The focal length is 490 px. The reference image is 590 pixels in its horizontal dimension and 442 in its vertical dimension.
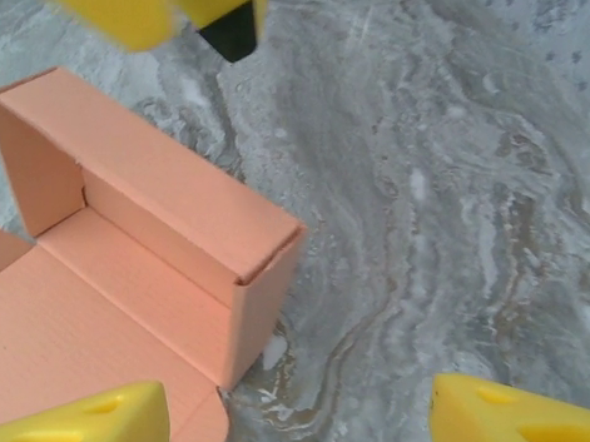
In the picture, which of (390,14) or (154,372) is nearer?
(154,372)

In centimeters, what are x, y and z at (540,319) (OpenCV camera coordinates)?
(16.1, 6.5, 31.9)

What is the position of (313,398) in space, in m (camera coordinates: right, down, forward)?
(0.010, 0.095, 0.263)

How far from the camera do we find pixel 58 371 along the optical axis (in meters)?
0.249

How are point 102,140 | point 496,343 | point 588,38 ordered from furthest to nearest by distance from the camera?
point 588,38 > point 496,343 > point 102,140

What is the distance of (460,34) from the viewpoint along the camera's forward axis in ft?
1.762

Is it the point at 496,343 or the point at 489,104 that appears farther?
the point at 489,104

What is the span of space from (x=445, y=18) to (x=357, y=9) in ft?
0.350

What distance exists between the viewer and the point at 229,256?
184mm

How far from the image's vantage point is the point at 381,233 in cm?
34.2

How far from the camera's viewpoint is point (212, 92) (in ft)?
1.328

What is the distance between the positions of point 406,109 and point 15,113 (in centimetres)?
31.9

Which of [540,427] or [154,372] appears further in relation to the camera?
[154,372]

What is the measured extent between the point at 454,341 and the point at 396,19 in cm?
37.9

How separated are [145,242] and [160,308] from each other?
44mm

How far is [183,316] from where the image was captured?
27.9 cm

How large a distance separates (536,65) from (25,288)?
52.5cm

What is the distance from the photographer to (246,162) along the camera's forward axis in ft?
1.189

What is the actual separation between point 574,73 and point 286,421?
487 millimetres

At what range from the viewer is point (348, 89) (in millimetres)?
440

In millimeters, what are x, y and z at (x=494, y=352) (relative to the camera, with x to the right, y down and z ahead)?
(122, 80, 299)

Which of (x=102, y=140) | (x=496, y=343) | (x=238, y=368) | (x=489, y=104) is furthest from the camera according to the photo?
(x=489, y=104)

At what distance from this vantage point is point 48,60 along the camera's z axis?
1.292ft
